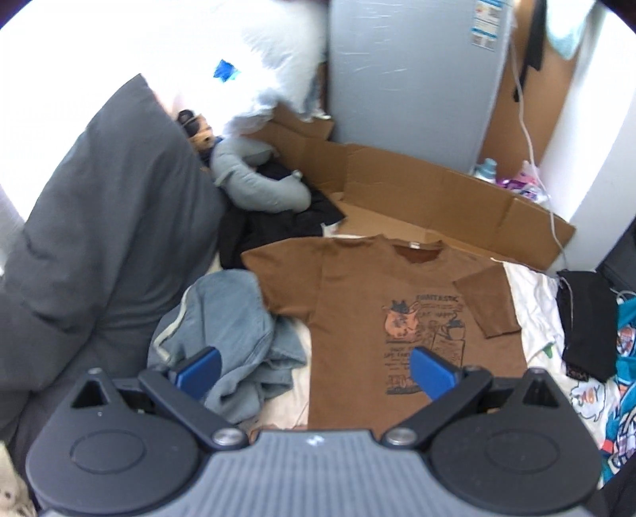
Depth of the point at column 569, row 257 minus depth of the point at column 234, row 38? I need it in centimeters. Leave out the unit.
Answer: 16.4
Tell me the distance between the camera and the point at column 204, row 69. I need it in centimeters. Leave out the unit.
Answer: 66.3
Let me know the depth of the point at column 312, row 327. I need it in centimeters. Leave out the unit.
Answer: 65.0
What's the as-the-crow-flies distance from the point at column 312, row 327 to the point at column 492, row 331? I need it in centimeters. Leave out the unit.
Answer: 46.3
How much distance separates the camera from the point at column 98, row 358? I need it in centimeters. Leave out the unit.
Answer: 43.4
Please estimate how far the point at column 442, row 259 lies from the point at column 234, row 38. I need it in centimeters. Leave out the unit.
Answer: 83.4
